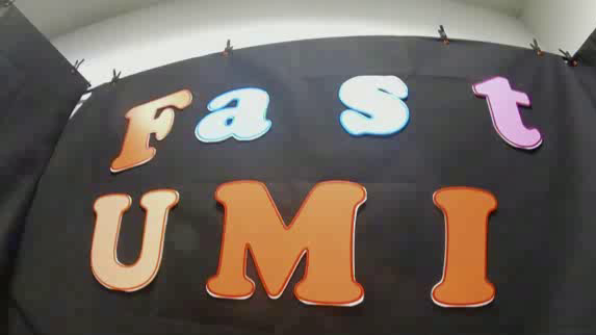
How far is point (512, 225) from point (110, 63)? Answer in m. I'd say 1.715m.
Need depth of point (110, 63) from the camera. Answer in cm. 136.4cm from the camera.
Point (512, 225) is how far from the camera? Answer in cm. Somewhere near 61.5cm.
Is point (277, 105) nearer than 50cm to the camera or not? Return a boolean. false
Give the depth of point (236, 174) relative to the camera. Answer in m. Depth: 0.821m.
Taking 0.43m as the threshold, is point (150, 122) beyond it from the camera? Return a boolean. true
